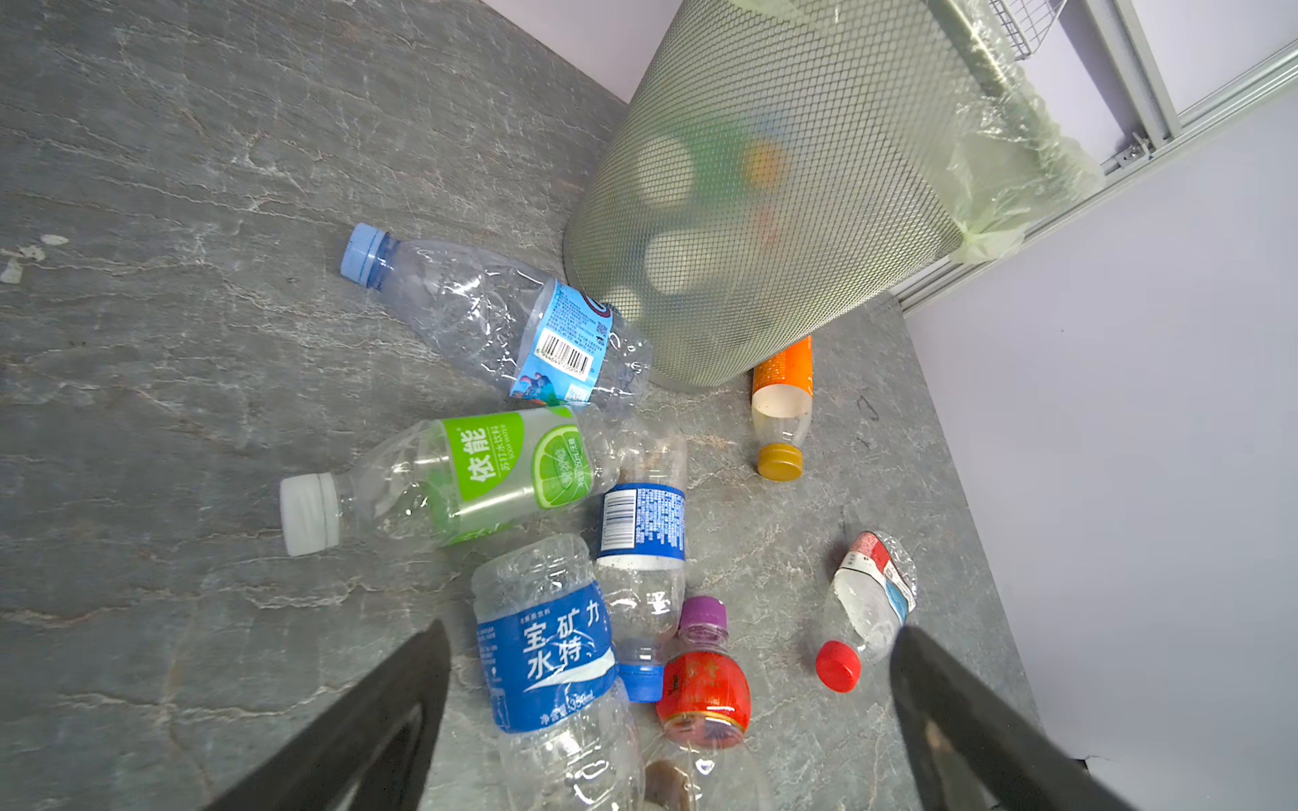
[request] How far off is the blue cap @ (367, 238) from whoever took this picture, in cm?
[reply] 25.8
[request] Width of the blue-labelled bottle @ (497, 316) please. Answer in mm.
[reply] 76
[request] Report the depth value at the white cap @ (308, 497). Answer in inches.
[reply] 7.7
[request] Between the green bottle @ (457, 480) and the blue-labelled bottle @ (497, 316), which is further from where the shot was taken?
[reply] blue-labelled bottle
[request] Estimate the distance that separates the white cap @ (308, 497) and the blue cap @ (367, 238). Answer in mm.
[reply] 140
